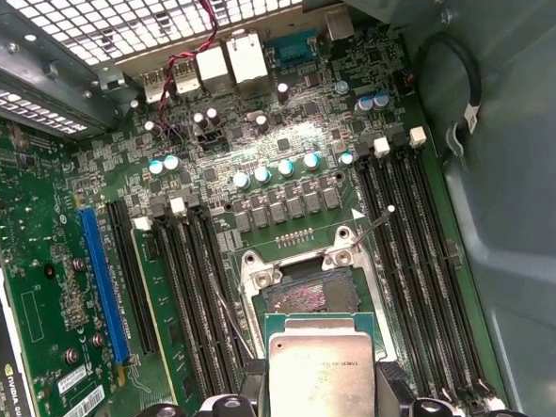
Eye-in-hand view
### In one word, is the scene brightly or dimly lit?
Brightly

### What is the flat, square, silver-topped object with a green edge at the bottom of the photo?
It is a computer processor (CPU).

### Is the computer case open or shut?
The computer case is open, with its inside exposed.

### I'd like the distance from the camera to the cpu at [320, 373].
~14.7 cm

